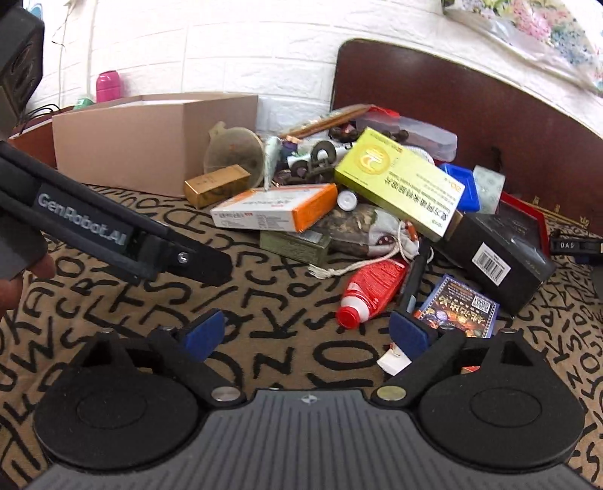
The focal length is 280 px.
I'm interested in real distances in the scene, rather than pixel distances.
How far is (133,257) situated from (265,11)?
541mm

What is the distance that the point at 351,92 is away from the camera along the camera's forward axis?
0.446m

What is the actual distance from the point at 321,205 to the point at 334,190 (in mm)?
23

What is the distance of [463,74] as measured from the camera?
1.256ft

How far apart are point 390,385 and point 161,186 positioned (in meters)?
0.344

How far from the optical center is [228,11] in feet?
1.289

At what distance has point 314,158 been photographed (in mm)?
287

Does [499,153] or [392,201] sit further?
[499,153]

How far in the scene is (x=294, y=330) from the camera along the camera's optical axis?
18.6cm

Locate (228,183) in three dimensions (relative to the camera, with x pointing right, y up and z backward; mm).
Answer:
(-97, 73, -323)

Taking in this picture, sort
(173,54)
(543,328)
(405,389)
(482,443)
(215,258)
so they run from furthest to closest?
(173,54) > (543,328) > (215,258) > (405,389) > (482,443)

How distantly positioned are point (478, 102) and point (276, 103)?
0.385 meters

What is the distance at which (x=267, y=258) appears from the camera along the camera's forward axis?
252 mm

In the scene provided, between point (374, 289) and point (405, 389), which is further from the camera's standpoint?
point (374, 289)

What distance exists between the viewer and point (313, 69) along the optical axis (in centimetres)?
44.6

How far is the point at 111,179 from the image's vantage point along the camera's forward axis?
12.67 inches

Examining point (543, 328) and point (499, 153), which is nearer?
point (543, 328)

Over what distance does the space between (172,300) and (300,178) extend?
0.581ft

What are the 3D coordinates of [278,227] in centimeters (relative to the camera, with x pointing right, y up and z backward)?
(-2.6, 1.4, -23.6)

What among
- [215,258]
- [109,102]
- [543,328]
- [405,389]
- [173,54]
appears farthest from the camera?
[173,54]

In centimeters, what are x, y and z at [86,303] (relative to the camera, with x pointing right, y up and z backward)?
(-17.4, -4.6, -16.5)

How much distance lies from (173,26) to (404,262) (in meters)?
0.629

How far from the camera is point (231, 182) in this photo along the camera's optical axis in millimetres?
326
